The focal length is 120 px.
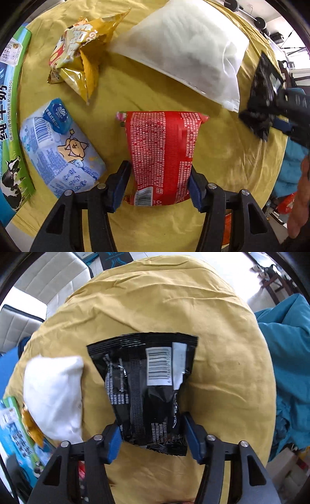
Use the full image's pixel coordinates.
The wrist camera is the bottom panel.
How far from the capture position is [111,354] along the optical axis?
0.076 m

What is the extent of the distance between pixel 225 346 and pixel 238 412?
6.1 centimetres

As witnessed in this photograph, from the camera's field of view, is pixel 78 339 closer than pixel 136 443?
No

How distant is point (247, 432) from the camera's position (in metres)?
0.086

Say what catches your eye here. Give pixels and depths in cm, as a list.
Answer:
- round yellow-clothed table (222,348): 8.8 cm
- black snack bag (149,387): 7.8 cm

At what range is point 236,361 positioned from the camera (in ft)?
0.281

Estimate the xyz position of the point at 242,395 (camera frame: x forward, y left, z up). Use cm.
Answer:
(8.6, -8.1, -1.1)

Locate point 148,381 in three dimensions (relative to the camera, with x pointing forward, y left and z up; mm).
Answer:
(78, 4, 1)

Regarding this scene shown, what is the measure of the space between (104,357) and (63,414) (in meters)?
0.090

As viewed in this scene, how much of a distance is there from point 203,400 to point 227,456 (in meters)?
0.051

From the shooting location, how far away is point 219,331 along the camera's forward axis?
88mm

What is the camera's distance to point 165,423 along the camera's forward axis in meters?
0.083

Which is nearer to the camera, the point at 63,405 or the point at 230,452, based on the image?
the point at 230,452

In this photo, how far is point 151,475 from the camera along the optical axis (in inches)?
4.06

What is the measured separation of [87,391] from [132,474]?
0.109 metres

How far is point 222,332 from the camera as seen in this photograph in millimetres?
87

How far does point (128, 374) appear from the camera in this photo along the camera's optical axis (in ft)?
0.258
